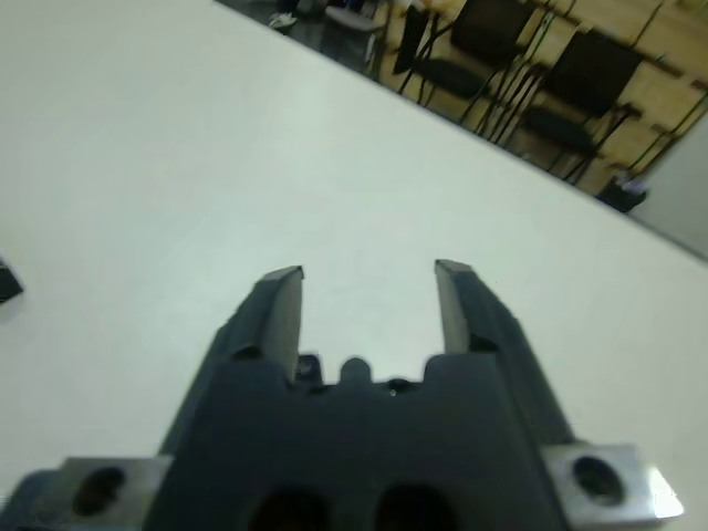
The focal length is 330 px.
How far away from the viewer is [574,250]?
375 mm

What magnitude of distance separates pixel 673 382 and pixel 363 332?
27.8cm

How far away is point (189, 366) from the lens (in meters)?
0.176

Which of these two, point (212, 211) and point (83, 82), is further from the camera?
point (83, 82)

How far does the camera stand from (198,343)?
0.609 ft

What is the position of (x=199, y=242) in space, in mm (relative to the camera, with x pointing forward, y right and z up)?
(231, -117, 29)

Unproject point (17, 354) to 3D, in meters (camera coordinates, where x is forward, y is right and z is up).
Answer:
(0.155, -0.171, -0.035)

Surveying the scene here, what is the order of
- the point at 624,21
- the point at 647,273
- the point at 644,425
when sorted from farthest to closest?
1. the point at 624,21
2. the point at 647,273
3. the point at 644,425

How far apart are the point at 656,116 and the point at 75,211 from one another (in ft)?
9.630

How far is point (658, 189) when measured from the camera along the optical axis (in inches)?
81.89

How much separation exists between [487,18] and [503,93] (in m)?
0.470

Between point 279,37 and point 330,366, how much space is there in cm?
60.1

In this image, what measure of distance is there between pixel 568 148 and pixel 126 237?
232.1 cm

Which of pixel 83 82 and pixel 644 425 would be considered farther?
pixel 83 82

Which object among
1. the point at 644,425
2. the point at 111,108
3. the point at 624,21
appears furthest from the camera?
the point at 624,21

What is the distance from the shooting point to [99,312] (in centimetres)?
18.0

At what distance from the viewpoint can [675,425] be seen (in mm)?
246

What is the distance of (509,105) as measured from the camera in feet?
7.360

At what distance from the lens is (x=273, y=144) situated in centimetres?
34.1

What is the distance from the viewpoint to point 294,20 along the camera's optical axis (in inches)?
115.53

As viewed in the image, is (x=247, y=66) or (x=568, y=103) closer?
(x=247, y=66)

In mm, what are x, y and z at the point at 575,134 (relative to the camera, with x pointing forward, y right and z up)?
(1993, 1286, 915)

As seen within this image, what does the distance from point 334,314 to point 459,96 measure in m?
2.315
